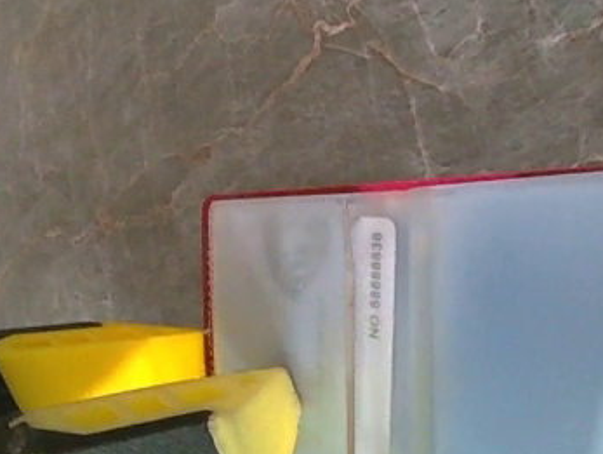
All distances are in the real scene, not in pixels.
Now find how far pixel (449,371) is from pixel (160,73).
0.15m

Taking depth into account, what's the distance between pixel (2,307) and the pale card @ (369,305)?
0.24m

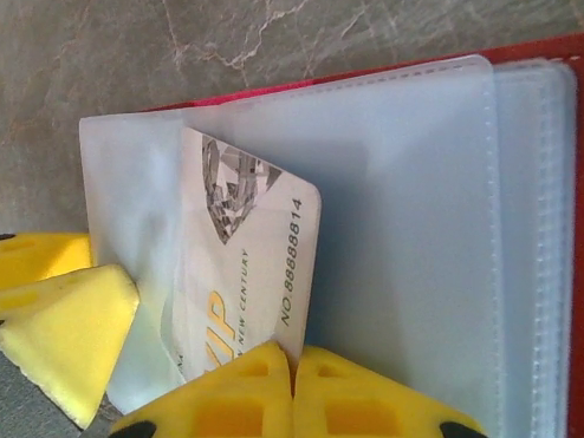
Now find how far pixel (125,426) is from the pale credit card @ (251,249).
0.04m

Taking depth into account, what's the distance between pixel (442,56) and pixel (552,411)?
0.06m

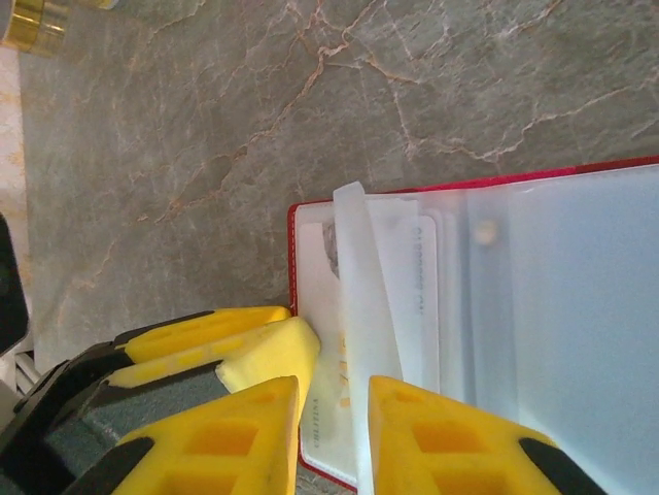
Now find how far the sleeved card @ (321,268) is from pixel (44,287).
0.40m

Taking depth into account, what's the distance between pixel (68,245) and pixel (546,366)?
0.39m

